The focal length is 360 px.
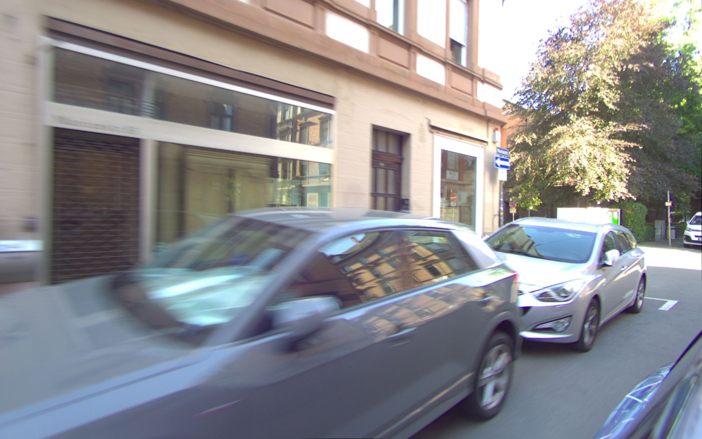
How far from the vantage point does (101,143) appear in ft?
16.4

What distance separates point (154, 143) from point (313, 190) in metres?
2.99

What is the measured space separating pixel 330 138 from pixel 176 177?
2.67m

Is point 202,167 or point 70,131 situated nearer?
point 70,131

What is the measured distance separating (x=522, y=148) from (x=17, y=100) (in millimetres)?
27393

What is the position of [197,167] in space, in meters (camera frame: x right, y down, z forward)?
(-2.18, -0.68, 5.33)

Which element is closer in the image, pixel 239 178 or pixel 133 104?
pixel 133 104

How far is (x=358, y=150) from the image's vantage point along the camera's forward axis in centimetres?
688

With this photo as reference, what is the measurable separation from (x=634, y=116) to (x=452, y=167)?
17.9 meters

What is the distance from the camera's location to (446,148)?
8.64m

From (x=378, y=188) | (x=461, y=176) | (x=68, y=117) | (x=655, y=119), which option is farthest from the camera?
(x=655, y=119)

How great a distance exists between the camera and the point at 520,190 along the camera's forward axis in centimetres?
2550

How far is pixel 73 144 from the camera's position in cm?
481

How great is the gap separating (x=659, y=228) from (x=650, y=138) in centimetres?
605

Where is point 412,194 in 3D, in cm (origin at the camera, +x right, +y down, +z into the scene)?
(144, -44, 789)

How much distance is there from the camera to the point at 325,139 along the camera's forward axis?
6706 mm

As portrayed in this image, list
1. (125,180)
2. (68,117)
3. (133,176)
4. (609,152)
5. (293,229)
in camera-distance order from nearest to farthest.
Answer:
(293,229)
(68,117)
(133,176)
(125,180)
(609,152)

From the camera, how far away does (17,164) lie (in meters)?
3.80

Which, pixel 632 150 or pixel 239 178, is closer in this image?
pixel 239 178

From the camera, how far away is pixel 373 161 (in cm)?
749

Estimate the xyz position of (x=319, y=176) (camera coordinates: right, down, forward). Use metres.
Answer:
(-0.51, -0.70, 6.82)

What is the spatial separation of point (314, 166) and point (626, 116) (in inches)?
885

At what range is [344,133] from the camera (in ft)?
21.8
